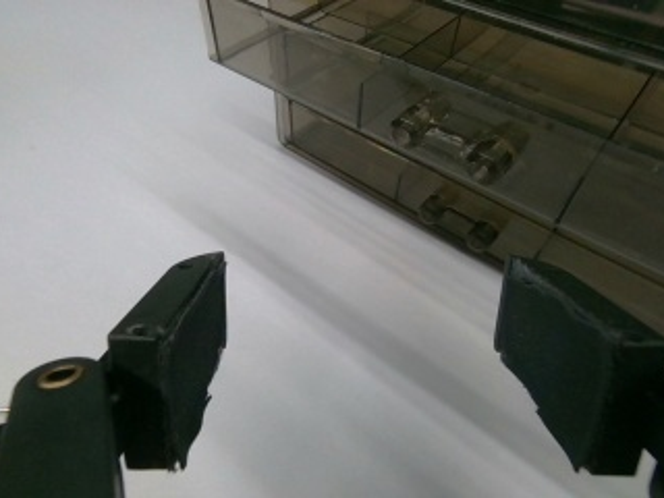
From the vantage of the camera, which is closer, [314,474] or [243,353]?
[314,474]

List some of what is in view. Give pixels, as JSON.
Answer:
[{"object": "smoky transparent drawer box", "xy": [499, 133]}]

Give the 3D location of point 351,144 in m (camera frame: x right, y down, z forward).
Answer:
(0.010, -0.053, 0.228)

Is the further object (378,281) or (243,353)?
(378,281)

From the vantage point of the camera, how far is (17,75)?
1.036 ft

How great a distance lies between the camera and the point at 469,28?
16.6cm

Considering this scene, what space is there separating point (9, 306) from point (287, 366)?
0.425ft

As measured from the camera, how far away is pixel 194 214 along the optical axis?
23.1cm

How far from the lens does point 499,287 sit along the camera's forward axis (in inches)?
8.10

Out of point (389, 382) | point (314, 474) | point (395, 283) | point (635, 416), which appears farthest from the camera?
point (395, 283)

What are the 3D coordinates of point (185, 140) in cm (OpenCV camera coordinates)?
(-8.8, -6.6, 26.9)

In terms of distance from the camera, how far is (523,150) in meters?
0.130

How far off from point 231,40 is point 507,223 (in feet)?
0.451

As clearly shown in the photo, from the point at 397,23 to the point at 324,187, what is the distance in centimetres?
9.2

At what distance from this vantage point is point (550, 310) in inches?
3.29

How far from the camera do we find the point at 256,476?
15.5cm

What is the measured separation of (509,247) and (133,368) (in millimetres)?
174

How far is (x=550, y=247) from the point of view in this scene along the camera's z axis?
7.39 inches
